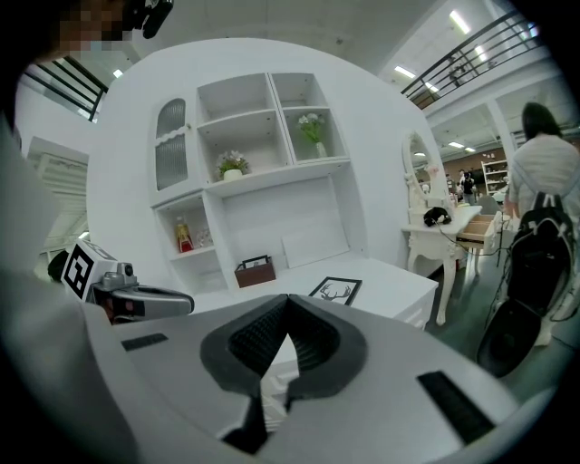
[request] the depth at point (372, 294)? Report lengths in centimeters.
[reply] 39.2 centimeters.
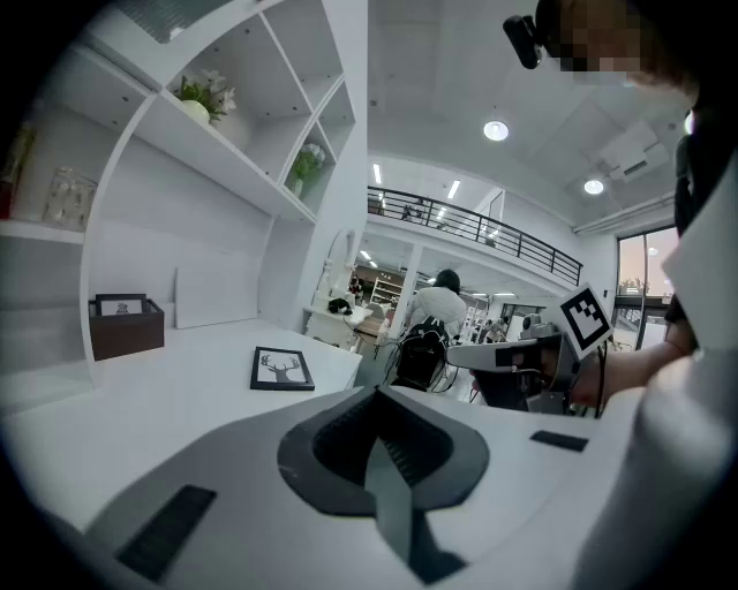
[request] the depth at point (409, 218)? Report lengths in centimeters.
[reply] 425.0 centimeters.
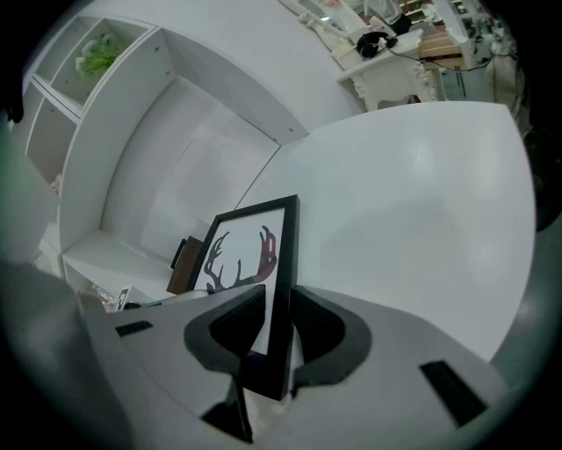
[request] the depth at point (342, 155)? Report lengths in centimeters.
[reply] 16.2 centimeters.
